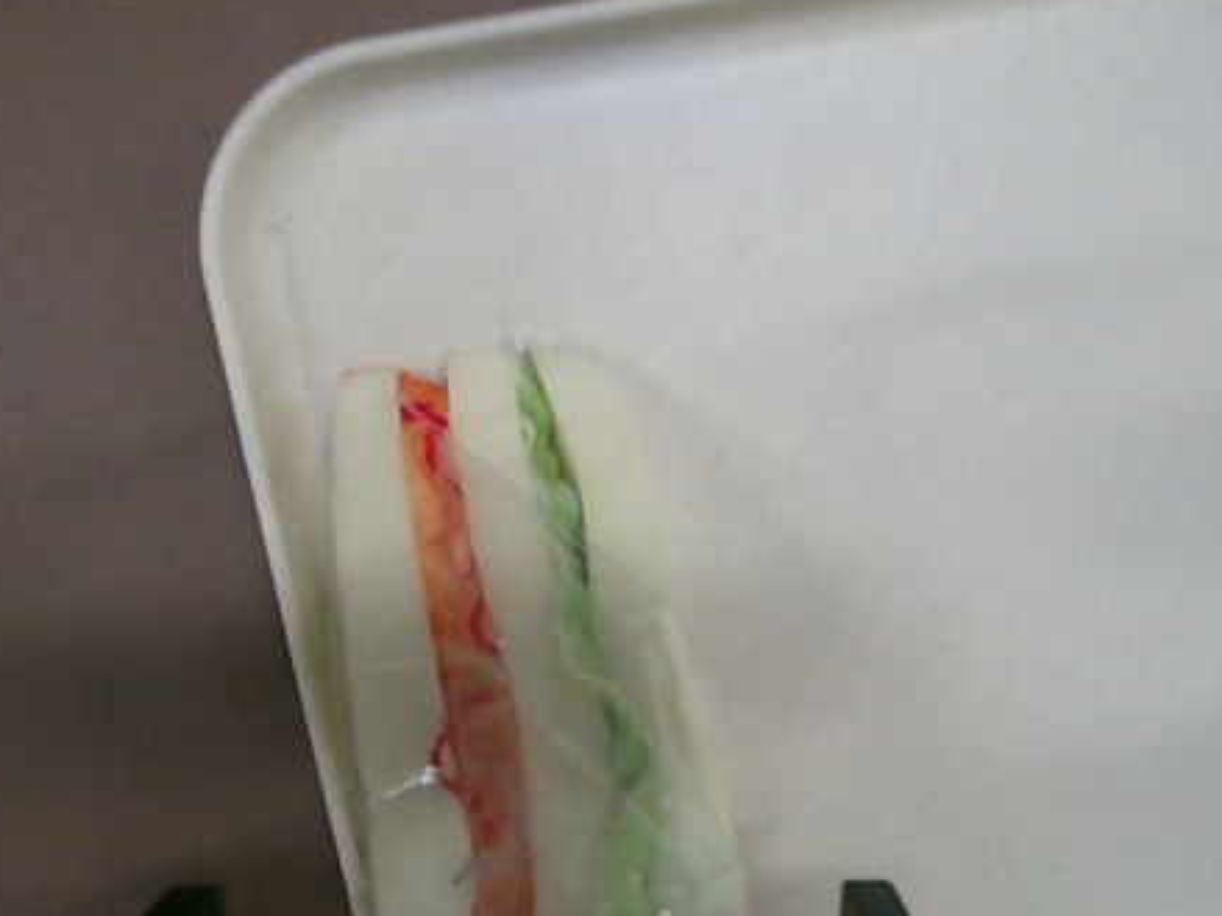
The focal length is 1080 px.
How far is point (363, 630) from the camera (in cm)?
16.3
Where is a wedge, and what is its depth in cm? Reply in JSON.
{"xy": [541, 775], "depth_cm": 14.6}
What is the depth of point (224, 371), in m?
0.200
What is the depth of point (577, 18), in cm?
18.7
